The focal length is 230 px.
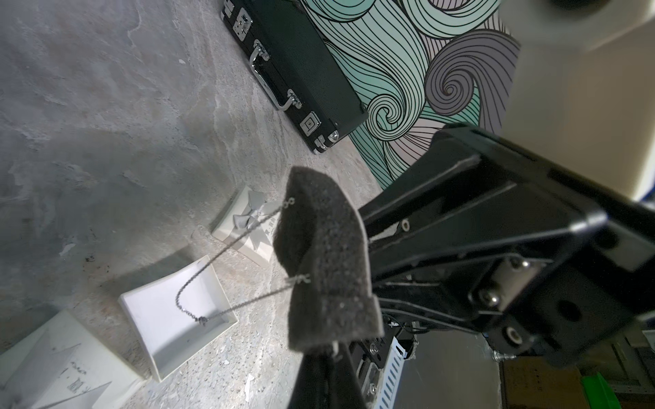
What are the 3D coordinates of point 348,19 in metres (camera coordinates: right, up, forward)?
(0.059, 0.413, 0.533)

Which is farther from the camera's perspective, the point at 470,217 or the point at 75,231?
the point at 75,231

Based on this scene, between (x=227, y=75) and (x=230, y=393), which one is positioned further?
(x=227, y=75)

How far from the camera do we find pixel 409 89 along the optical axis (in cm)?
54.0

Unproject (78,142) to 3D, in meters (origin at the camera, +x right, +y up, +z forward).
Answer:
(-0.237, 0.060, 0.222)

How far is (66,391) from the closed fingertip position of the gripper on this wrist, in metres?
0.179

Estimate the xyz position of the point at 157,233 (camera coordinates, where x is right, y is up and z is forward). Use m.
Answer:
(-0.172, -0.024, 0.238)

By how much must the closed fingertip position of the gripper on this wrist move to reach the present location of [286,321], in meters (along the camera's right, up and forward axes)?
(-0.048, -0.085, 0.199)

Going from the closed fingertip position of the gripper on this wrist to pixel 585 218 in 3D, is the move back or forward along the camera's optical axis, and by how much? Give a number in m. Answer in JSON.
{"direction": "back", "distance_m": 0.023}

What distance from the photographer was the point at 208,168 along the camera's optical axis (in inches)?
11.84

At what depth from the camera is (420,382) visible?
419mm

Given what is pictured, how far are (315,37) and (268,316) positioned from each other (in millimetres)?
532

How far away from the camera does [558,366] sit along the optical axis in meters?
0.097

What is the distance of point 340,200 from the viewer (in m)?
0.084

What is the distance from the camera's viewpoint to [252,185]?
0.336 meters

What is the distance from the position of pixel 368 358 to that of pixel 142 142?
411 millimetres

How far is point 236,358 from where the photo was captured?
0.244 m

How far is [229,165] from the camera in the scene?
32.2 cm

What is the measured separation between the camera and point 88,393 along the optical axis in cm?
14.9

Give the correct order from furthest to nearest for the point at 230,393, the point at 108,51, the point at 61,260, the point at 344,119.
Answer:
the point at 344,119
the point at 108,51
the point at 230,393
the point at 61,260

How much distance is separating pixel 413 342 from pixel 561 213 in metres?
0.451

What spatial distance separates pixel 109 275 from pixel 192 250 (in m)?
0.069

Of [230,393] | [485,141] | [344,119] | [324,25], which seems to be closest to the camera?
[485,141]

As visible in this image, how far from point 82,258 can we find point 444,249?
274 mm

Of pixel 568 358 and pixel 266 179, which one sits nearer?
pixel 568 358

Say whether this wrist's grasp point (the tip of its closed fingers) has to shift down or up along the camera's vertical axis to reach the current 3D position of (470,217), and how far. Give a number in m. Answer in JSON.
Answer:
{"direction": "up", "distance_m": 0.047}
